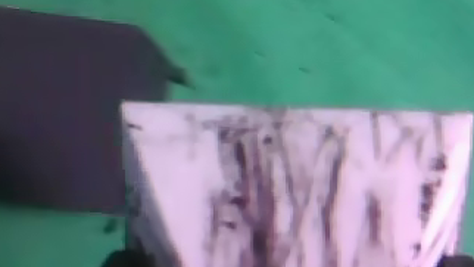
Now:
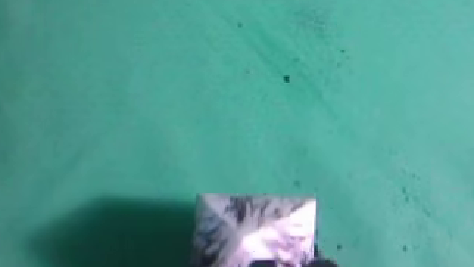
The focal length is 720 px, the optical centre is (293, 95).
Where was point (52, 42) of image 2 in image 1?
out of view
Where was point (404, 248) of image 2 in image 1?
[298, 69]
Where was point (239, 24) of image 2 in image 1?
out of view
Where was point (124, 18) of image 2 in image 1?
out of view
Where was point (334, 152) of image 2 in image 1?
out of view
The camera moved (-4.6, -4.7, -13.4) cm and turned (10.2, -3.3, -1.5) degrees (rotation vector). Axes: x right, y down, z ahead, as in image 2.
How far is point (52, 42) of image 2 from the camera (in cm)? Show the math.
In image 1: out of view, so can't triangulate
Depth ~ 46.6 cm
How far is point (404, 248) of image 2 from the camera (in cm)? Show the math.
In image 1: (298, 69)
Lens distortion: small
With the camera's turn undone = (298, 69) rotated by (-10.2, 3.3, 1.5) degrees = (339, 199)
Parallax in x = 339 - 404 = -65 px
Pixels from centre = 339 - 293 = 46 px
Depth = (focal length * move right - pixels from centre * move ahead) / parallax = (720 * (-4.6) - 46 * (-13.4)) / (-65) = (-3312 - (-616.4)) / (-65) = -2695.6 / (-65) = 41.5 cm
